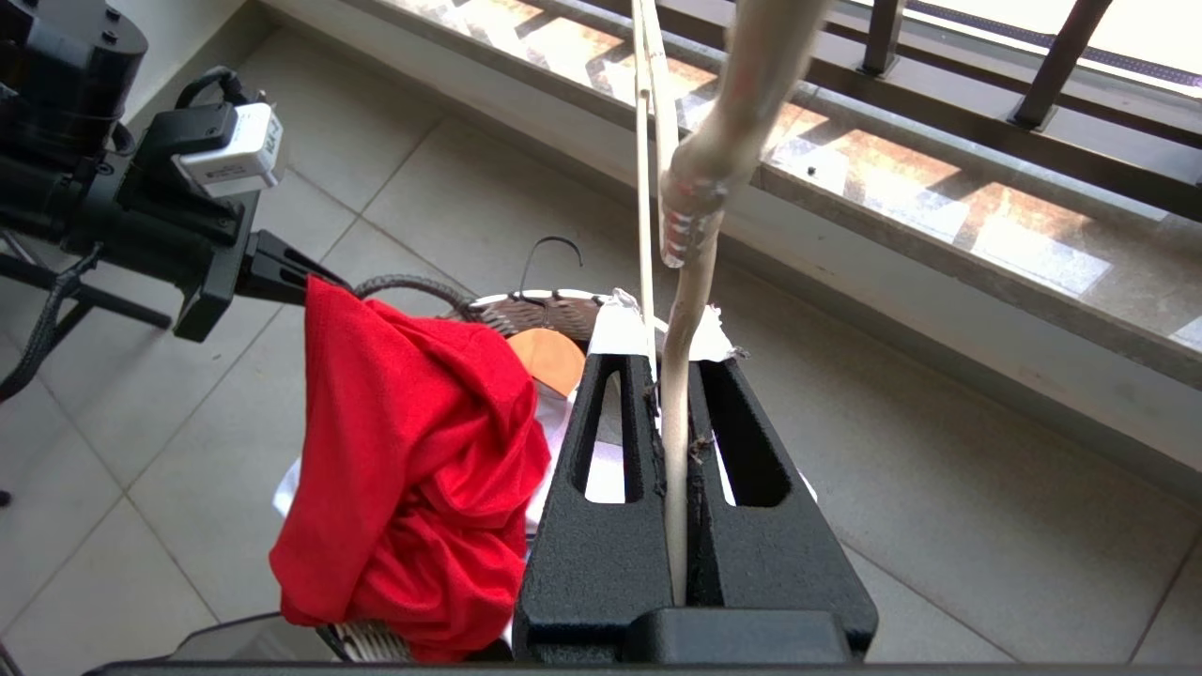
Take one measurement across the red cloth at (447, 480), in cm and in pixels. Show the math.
Actual size ~ 16.1 cm
Edges: (302, 460), (533, 492)
Size in pixels = sqrt((533 - 302)**2 + (492 - 460)**2) = 233 px
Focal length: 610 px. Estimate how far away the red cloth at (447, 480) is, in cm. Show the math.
Depth = focal length * actual size / size in pixels = 610 * 16.1 / 233 = 42.2 cm
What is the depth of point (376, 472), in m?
0.41
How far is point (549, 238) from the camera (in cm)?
97.0
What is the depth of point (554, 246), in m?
0.96
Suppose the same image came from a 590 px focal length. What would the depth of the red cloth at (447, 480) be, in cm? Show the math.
Depth = focal length * actual size / size in pixels = 590 * 16.1 / 233 = 40.8 cm
